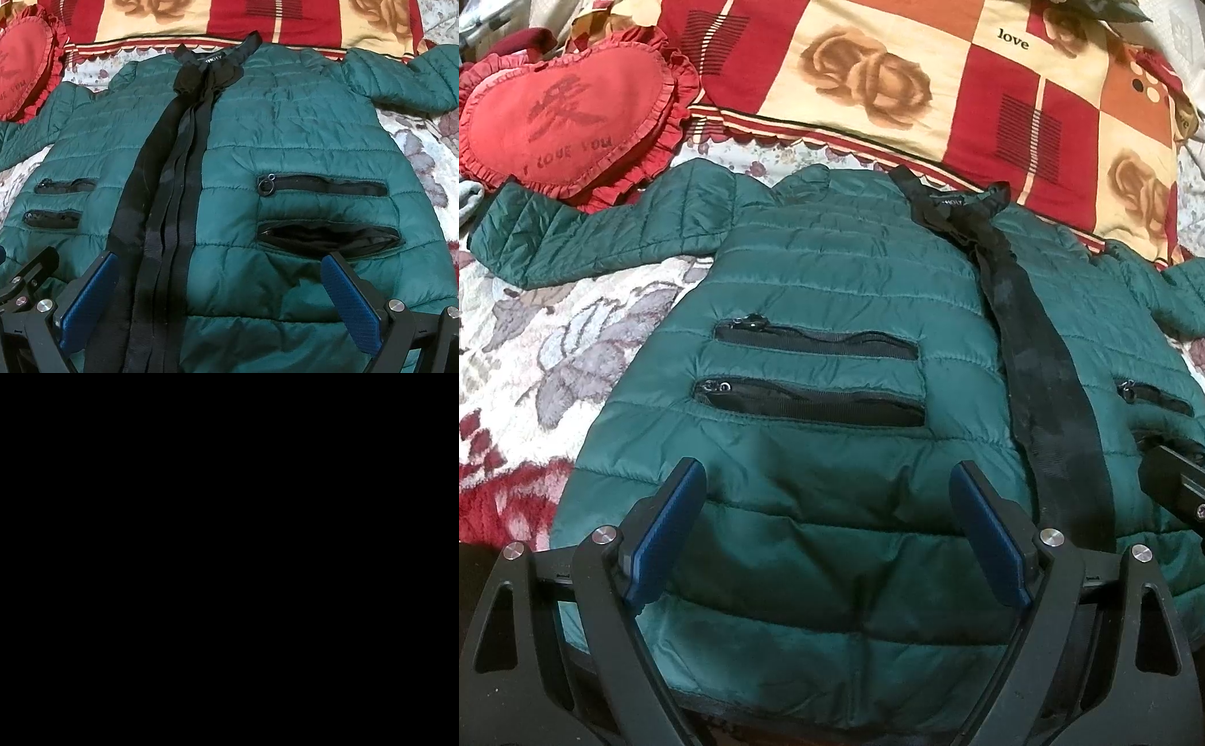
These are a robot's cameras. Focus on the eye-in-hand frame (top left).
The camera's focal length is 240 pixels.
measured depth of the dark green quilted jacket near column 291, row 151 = 0.203 m.
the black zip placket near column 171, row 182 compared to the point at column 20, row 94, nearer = The black zip placket near column 171, row 182.
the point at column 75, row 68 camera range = 0.457 m.
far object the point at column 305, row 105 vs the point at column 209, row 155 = The point at column 305, row 105.
